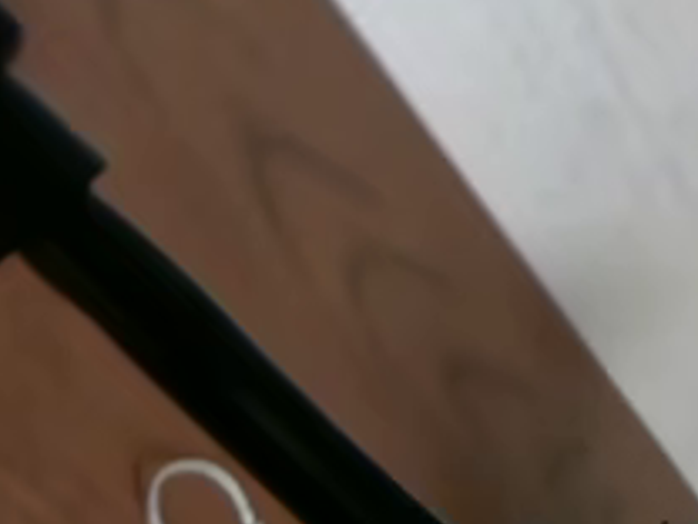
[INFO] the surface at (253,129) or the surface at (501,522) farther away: surface at (501,522)
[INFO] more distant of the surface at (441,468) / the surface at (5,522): surface at (441,468)
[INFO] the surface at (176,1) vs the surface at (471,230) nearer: surface at (176,1)
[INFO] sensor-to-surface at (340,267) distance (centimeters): 61.2
